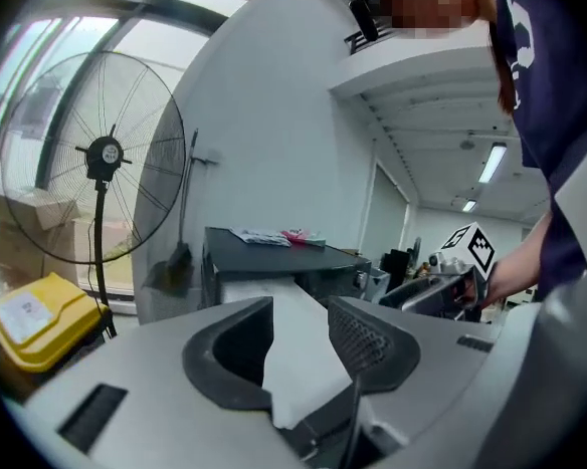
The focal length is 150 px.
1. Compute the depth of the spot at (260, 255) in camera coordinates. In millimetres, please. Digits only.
431
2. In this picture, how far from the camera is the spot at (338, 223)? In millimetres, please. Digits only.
1789
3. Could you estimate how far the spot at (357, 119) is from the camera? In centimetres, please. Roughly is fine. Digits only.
167
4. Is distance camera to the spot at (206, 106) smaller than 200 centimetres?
Yes
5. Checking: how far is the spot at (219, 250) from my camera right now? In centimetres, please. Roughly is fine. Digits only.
39
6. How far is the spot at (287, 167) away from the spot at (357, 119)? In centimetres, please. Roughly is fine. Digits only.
149
